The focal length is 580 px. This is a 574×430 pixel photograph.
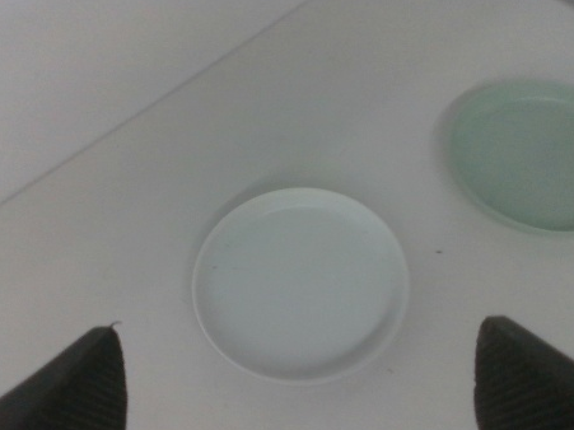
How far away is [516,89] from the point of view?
0.620m

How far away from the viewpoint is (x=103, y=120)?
0.624 m

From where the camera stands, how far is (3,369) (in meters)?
0.500

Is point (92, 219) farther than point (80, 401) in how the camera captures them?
Yes

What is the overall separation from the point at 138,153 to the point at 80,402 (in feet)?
1.833

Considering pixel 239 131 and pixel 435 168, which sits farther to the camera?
pixel 239 131

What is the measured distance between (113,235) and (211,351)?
0.534 ft

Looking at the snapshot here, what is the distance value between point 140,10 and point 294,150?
20.9 cm

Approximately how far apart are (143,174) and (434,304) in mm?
326

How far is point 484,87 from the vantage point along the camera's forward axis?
642mm

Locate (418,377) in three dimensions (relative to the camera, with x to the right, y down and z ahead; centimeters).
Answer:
(10.8, 13.4, 47.8)

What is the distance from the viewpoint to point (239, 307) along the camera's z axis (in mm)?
523

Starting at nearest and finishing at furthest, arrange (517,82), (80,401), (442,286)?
(80,401) → (442,286) → (517,82)

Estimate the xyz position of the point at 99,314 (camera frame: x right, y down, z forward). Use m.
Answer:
(-0.171, 0.091, 0.525)

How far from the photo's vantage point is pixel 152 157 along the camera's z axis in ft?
2.057

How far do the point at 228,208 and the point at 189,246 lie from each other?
0.190 feet

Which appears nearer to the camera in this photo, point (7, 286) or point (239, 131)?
point (7, 286)

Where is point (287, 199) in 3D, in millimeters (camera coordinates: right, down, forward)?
(0, -16, 578)

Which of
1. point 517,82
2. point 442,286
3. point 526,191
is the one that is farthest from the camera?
point 517,82

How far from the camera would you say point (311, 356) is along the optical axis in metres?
0.492

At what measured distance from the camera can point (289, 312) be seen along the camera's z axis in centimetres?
51.7

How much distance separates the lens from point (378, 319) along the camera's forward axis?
1.664 feet
